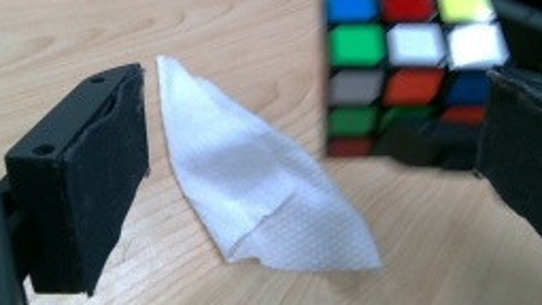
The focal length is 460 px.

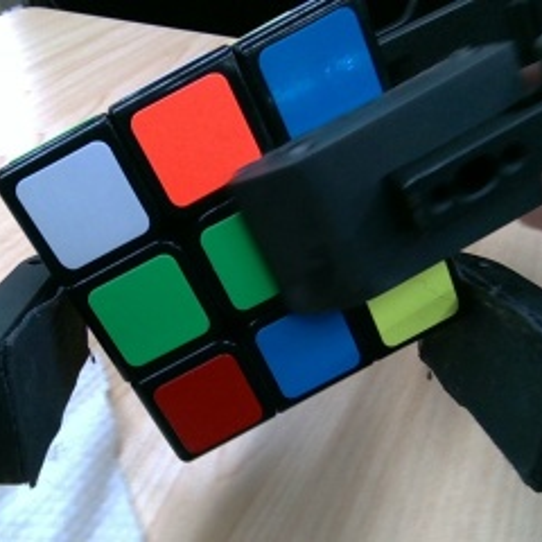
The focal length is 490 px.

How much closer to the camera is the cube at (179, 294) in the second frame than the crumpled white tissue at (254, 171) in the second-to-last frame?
202 mm.

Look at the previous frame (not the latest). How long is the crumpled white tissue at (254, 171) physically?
164 mm.

